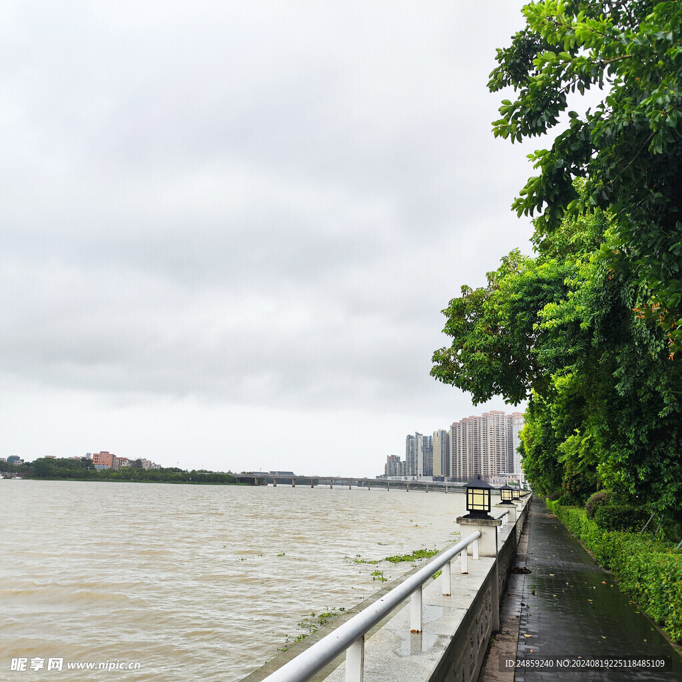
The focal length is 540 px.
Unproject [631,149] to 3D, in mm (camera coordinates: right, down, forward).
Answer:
(2475, -1634, 4594)

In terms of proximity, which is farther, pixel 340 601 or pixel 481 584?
pixel 340 601

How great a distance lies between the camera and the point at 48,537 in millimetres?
28031

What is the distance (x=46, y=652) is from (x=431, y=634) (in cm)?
957

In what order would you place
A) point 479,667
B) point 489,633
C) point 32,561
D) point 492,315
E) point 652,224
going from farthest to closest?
point 32,561, point 492,315, point 489,633, point 479,667, point 652,224

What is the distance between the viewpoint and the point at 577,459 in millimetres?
22266

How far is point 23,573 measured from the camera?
59.5ft

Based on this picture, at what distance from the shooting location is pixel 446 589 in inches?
231

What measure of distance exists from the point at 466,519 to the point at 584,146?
5982 mm

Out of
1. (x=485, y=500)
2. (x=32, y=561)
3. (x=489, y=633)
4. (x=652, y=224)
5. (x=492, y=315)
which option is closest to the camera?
(x=652, y=224)

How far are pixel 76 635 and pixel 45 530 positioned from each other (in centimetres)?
2392

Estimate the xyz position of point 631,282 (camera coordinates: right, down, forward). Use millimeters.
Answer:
(3944, -791, 7305)

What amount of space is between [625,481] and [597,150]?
25.5 ft

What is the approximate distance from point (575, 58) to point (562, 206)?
4.25 feet

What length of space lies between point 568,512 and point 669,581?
1950cm

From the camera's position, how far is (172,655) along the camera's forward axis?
1020 centimetres

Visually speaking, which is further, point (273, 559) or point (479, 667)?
point (273, 559)

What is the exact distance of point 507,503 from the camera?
1909cm

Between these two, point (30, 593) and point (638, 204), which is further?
point (30, 593)

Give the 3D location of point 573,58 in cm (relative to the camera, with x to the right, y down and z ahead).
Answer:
(212, -257, 490)

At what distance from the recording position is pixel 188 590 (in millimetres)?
15664

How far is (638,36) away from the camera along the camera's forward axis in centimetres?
418

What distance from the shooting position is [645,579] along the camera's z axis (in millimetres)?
8961
